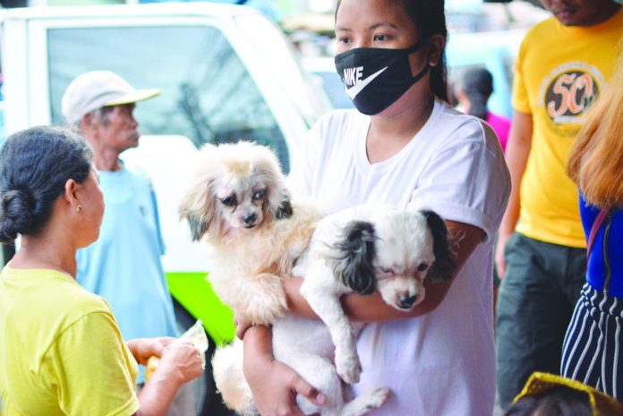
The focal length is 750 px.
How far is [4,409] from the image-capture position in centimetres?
221

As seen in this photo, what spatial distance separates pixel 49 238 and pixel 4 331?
0.98 feet

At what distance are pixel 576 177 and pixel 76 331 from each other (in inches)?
66.3

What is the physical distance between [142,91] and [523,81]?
2177mm

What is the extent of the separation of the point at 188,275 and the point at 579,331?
2.66 metres

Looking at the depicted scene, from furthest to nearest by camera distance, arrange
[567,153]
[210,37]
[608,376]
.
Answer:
[210,37]
[567,153]
[608,376]

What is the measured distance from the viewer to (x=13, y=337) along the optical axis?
2094 millimetres

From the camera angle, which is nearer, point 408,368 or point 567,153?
point 408,368

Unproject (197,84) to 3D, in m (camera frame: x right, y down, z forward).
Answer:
(-0.73, -0.79, 4.83)

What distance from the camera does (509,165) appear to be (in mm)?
4203

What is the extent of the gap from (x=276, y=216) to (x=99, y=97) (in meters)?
2.29

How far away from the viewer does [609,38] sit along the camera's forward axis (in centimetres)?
358

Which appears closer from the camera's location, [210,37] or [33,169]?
[33,169]

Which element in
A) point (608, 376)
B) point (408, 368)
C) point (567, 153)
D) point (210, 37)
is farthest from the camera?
point (210, 37)

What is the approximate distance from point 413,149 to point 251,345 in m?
0.74

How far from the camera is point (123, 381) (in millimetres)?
2119

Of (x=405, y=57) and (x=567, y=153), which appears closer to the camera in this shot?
(x=405, y=57)

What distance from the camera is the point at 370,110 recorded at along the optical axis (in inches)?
83.7

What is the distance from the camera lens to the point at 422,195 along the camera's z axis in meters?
1.95

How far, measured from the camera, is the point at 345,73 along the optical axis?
2.18 meters

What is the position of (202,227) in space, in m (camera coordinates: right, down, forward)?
(-0.35, 0.06, 2.43)

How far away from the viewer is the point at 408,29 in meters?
2.07

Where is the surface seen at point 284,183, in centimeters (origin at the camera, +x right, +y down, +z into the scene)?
(-9, -8, 243)
